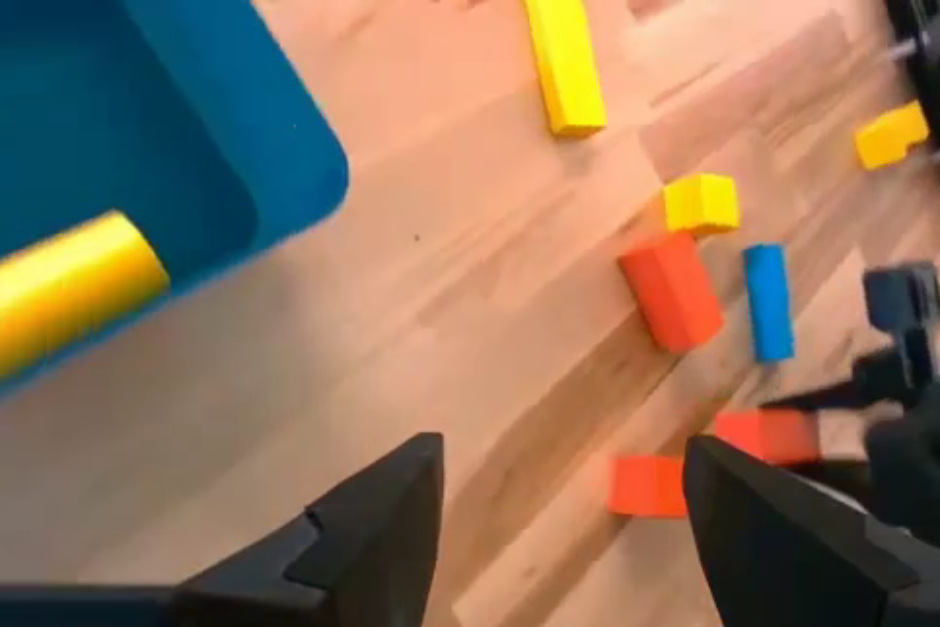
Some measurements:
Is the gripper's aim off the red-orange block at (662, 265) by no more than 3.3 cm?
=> No
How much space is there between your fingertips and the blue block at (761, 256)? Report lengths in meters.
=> 0.347 m
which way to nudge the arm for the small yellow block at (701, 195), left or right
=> Right
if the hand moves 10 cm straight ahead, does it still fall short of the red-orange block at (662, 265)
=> Yes
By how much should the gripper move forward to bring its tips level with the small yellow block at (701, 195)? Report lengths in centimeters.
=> 27.2 cm
